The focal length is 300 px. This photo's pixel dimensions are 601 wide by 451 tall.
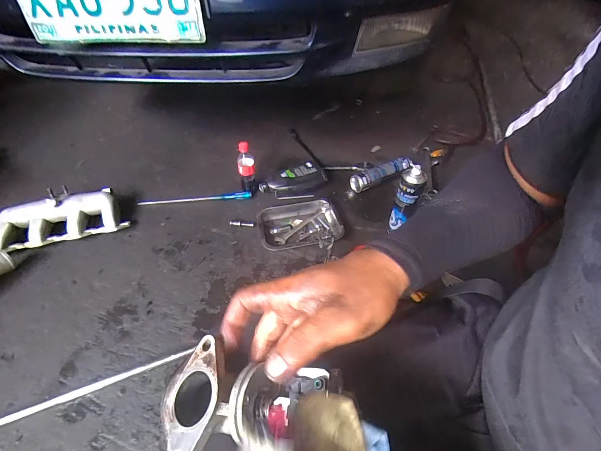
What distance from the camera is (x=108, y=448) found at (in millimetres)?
609

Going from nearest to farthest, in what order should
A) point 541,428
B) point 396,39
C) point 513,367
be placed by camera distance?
point 541,428, point 513,367, point 396,39

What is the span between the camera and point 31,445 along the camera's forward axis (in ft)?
2.016

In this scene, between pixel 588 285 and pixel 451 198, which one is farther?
pixel 451 198

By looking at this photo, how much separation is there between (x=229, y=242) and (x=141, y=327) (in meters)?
0.326

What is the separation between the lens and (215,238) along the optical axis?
962 millimetres

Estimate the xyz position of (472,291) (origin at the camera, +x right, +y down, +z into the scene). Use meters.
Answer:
(0.230, 0.088, 0.406)

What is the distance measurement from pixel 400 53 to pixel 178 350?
927 mm

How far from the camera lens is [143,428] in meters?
0.630

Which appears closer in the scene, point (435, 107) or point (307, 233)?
point (307, 233)

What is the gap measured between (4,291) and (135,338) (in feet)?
1.402

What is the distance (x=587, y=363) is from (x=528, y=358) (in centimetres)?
5.2

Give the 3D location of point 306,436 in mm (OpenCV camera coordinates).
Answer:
(4, 135, 194)

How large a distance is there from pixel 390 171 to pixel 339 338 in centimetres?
96.8

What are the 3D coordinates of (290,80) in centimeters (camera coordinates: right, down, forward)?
(-2.5, -37.2, 77.5)

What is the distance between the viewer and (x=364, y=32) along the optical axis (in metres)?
0.746

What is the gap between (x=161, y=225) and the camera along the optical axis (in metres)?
1.010

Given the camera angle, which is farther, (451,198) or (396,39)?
(396,39)

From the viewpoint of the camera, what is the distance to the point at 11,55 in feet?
2.559

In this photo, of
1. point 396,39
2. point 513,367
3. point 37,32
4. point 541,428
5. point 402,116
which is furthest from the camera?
point 402,116

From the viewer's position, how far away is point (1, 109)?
132.1 cm

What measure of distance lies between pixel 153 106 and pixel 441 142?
4.348 feet

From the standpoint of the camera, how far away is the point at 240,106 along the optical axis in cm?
143.2
